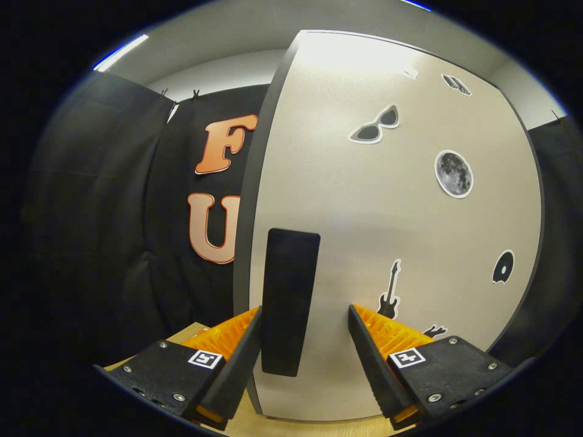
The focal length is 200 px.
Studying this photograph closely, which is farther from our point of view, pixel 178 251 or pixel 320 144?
pixel 178 251

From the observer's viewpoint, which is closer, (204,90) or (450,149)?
(450,149)

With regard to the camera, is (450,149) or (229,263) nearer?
(450,149)

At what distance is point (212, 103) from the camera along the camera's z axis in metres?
0.785

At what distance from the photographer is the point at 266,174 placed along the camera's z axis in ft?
0.474

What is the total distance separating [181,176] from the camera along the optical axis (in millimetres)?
798

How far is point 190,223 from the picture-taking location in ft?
2.577

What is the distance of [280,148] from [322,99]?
65 mm

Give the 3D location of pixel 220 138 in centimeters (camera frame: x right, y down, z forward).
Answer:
(-31.0, -39.5, 75.3)

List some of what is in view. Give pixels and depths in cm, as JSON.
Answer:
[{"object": "black handle", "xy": [289, 300], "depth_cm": 12.3}]

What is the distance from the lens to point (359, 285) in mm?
131

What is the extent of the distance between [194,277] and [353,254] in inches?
33.59

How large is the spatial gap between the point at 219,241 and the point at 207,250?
0.268ft

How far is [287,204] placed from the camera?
0.462 ft

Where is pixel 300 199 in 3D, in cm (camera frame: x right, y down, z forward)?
(0.7, -1.6, 14.0)

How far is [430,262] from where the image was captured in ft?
0.403

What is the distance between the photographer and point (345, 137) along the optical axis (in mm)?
136

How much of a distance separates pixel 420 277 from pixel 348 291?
0.195 ft
